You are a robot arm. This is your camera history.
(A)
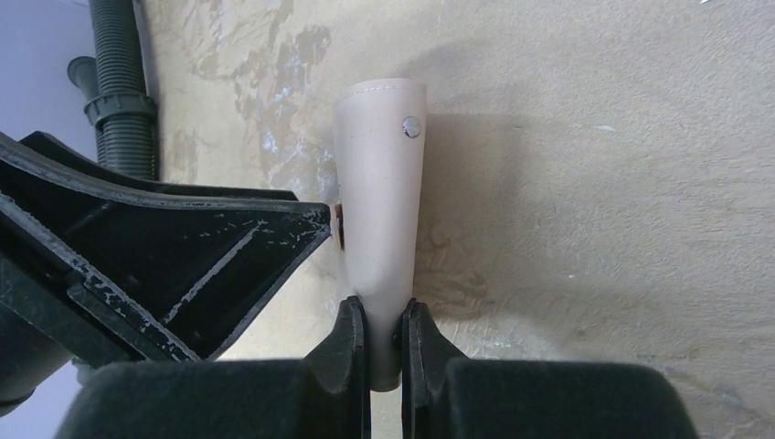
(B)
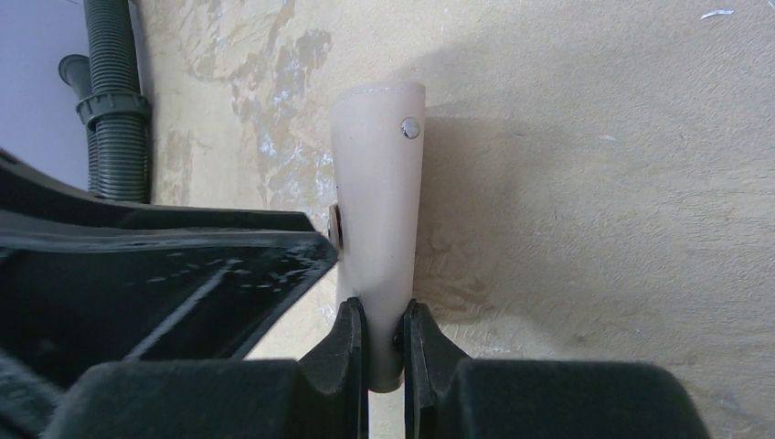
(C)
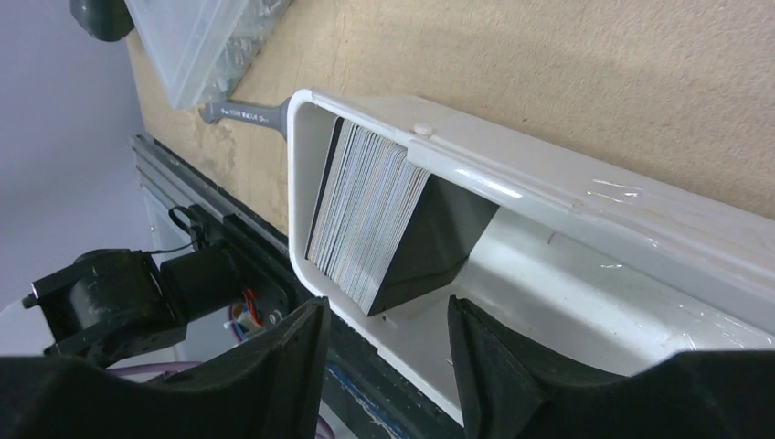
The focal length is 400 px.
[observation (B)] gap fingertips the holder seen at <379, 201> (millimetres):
38
